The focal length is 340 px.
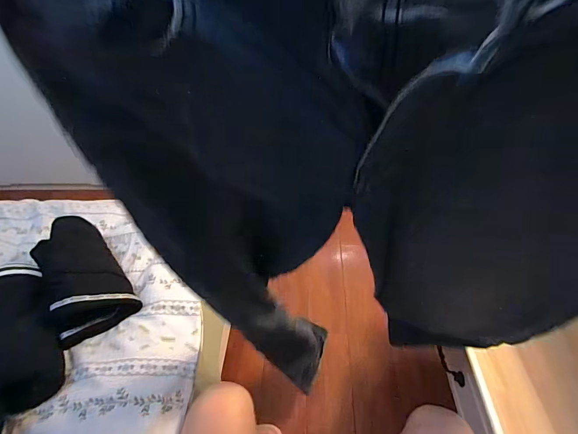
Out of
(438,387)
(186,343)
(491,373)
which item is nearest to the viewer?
(186,343)

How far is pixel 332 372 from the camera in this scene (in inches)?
40.13

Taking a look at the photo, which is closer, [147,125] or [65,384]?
[147,125]

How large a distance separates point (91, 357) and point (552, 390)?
95.3cm

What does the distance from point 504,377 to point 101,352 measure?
0.819 metres

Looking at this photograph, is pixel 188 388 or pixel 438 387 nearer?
pixel 188 388

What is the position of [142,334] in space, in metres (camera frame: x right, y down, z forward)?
(-0.261, 0.209, 0.614)

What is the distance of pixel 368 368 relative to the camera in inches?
40.47

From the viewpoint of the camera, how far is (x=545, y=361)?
791 mm

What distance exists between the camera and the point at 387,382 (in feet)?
3.328

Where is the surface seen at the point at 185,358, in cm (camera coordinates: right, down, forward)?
(-18.4, 25.0, 61.1)

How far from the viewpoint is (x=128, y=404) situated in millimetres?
523

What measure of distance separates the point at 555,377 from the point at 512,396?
13.1 centimetres

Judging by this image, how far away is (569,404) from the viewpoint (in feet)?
2.430

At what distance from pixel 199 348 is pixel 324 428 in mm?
518

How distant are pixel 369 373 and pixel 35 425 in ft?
2.659

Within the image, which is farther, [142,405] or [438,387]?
[438,387]

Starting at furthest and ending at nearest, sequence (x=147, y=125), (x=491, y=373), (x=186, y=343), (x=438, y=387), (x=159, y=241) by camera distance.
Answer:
(x=438, y=387) > (x=491, y=373) > (x=186, y=343) > (x=159, y=241) > (x=147, y=125)

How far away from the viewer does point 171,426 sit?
1.763 feet

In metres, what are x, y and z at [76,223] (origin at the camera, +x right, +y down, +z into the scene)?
(-0.445, 0.013, 0.721)

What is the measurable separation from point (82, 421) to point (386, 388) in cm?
79.7

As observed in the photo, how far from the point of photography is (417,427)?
21.60 inches

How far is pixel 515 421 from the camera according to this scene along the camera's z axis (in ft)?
2.289
